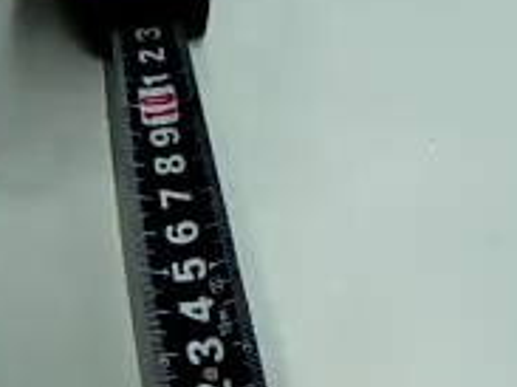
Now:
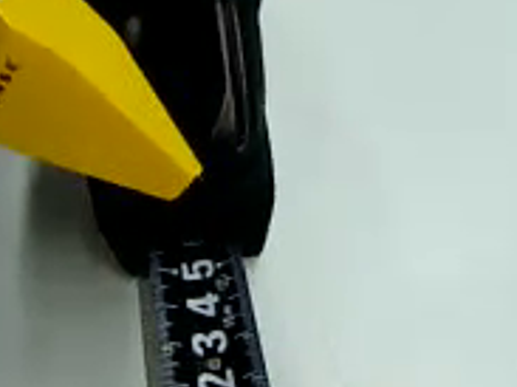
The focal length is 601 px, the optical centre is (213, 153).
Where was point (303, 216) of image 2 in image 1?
[243, 27]
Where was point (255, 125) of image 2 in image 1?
out of view
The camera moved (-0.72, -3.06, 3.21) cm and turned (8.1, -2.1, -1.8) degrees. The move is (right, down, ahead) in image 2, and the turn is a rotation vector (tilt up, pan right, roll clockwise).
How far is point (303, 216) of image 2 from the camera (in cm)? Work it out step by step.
In image 1: (243, 27)
Lens distortion: small
Without the rotation = (243, 27) rotated by (-8.1, 2.1, 1.8) degrees = (267, 115)
Shift in y = 115 - 216 = -101 px
Pixels from centre = 115 - 153 = -38 px
Depth = (focal length * move down - pixels from centre * move ahead) / shift = (601 * (-3.06) - (-38) * 3.21) / (-101) = (-1839.06 - (-121.98)) / (-101) = -1717.08 / (-101) = 17.0 cm
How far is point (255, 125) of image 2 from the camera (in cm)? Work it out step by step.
In image 1: out of view, so can't triangulate
Estimated depth: about 13.3 cm
